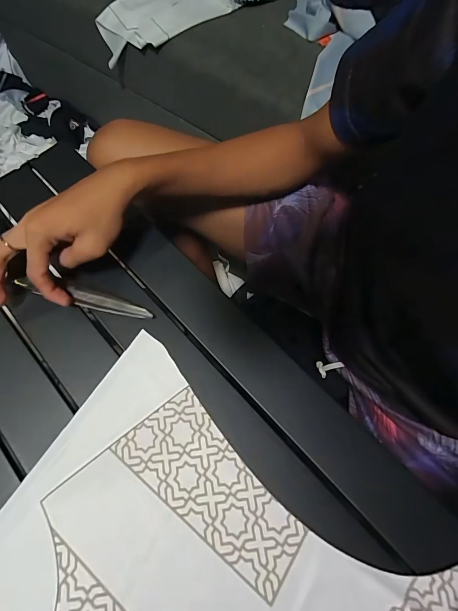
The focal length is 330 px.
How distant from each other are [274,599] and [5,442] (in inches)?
9.15

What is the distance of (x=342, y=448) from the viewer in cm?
31.7

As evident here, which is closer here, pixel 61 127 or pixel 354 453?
pixel 354 453

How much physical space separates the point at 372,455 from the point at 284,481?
3.19 inches

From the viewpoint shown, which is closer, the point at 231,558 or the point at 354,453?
the point at 231,558

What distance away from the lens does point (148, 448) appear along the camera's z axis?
0.29m

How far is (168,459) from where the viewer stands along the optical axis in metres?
0.29

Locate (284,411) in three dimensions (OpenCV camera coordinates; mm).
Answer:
(43, 85, 316)

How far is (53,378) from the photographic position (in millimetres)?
292

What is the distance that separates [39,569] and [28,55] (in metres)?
1.10

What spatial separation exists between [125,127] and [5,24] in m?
0.79

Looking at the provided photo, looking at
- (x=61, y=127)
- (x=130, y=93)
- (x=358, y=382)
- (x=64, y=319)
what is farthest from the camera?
(x=61, y=127)

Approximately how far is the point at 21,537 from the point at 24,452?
5.5 cm

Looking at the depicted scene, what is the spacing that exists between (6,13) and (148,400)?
1039 mm

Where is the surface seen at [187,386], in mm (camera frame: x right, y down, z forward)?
(-42, 66, 306)

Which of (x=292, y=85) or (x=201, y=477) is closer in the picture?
(x=201, y=477)

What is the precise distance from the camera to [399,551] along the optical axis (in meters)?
0.30

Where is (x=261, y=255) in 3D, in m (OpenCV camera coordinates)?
(0.039, -0.075, 0.447)

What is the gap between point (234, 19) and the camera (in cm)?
52.7

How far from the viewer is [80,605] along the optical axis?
254mm

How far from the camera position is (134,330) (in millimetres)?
310

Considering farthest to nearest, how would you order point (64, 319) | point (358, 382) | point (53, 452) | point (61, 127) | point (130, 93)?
point (61, 127) → point (130, 93) → point (358, 382) → point (64, 319) → point (53, 452)

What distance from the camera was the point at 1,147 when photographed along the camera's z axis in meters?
0.73
